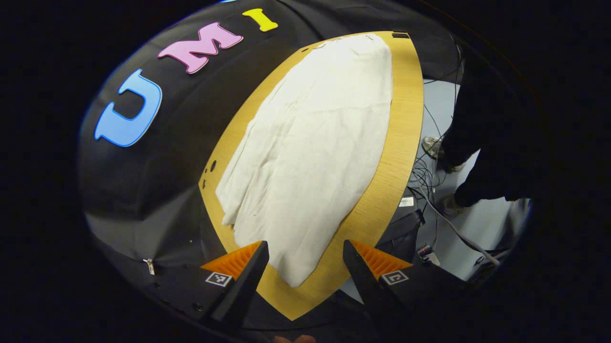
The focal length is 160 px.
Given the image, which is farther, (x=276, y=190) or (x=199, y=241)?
(x=199, y=241)

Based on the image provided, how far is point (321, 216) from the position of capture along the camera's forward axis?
0.200 m

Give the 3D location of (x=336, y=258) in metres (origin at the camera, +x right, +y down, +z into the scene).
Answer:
(0.040, 0.126, 0.168)

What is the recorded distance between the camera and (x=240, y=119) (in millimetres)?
544

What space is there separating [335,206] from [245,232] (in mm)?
200

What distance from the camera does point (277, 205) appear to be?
0.827 ft

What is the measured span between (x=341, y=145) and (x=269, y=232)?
0.652 ft

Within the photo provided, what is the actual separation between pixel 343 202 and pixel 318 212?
3.9cm

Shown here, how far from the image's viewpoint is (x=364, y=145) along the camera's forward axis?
0.204 m

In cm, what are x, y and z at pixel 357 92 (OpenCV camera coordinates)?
(10.0, -18.1, 24.4)

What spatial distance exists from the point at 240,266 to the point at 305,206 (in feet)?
0.474

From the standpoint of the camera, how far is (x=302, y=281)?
0.563 ft

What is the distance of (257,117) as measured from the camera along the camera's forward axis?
442 mm

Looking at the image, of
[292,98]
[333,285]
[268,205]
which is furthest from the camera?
[292,98]

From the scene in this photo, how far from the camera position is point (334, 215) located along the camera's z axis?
0.627 ft

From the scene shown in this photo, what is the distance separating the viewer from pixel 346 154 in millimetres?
215

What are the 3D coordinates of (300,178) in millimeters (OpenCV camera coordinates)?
(-7, 8, 245)

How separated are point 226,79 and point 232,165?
1.466 feet

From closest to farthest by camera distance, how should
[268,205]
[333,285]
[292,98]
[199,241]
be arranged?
[333,285], [268,205], [292,98], [199,241]

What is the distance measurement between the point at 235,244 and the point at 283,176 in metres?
0.221

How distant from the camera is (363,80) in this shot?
24.6 cm

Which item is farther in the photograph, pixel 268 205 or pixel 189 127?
pixel 189 127
